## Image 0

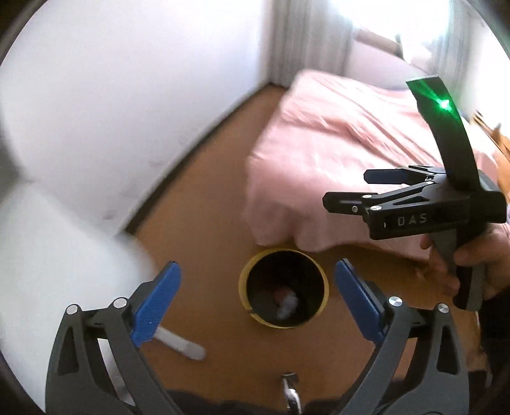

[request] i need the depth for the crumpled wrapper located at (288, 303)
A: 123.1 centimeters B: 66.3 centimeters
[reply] B: 66.3 centimeters
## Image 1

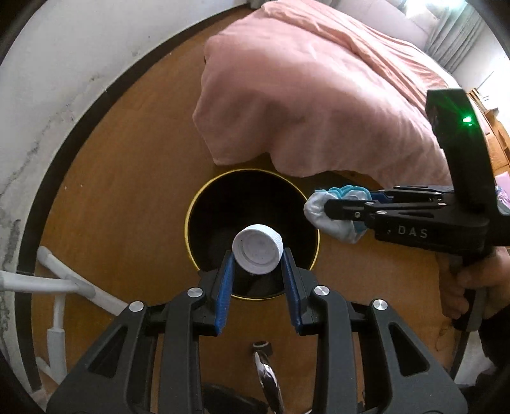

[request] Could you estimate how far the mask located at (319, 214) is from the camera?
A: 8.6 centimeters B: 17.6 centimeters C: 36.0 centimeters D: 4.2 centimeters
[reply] B: 17.6 centimeters
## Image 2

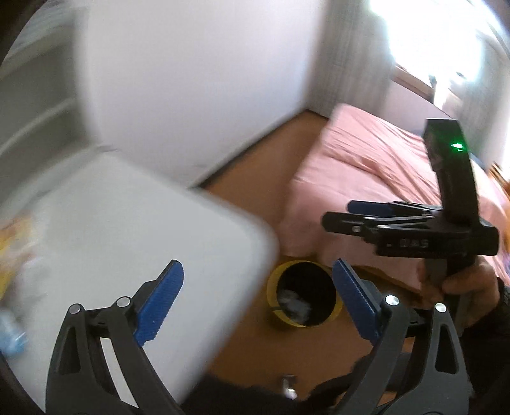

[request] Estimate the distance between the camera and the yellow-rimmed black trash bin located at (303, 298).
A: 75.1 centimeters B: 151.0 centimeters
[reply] A: 75.1 centimeters
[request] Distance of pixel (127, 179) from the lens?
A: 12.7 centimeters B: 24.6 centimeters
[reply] B: 24.6 centimeters
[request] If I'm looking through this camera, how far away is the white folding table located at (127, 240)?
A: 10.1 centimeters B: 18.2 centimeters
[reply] B: 18.2 centimeters
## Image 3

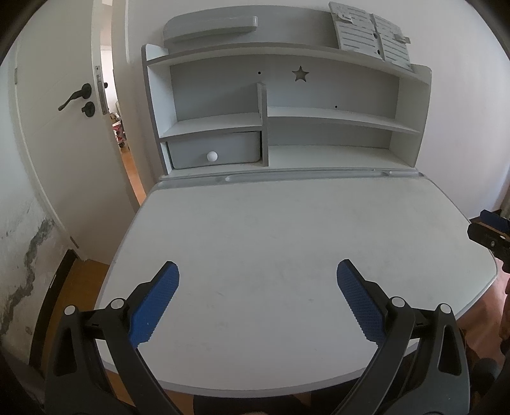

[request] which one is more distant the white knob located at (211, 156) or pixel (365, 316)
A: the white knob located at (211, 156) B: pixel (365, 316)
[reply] A: the white knob located at (211, 156)
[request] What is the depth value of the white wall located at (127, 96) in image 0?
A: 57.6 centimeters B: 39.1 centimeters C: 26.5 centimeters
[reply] A: 57.6 centimeters
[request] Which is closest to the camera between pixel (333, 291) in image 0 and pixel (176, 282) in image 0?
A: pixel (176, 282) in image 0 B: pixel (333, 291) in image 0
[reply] A: pixel (176, 282) in image 0
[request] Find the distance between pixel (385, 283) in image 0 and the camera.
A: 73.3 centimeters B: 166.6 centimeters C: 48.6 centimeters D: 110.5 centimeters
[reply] A: 73.3 centimeters
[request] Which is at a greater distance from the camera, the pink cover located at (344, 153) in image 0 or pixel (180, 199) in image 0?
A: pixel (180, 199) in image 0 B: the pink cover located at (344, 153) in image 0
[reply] A: pixel (180, 199) in image 0
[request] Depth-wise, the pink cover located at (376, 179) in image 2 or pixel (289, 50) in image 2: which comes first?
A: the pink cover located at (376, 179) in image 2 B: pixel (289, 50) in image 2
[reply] A: the pink cover located at (376, 179) in image 2
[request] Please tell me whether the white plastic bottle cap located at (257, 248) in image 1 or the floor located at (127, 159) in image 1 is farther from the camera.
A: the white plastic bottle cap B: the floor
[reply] B: the floor
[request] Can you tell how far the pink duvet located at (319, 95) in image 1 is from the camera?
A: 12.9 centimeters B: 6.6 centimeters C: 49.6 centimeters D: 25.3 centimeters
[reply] D: 25.3 centimeters
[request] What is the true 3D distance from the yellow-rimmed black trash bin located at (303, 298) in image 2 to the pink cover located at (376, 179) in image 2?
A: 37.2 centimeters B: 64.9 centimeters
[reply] B: 64.9 centimeters
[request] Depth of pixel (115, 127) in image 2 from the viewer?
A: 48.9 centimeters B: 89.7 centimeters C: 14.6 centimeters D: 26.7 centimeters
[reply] A: 48.9 centimeters
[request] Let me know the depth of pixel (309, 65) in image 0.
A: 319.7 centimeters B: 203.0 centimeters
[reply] B: 203.0 centimeters
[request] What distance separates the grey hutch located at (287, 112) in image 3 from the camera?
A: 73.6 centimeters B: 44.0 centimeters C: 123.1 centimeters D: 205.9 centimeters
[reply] B: 44.0 centimeters
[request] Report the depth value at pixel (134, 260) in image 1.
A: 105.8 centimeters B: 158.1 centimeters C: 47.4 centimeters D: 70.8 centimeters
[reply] C: 47.4 centimeters
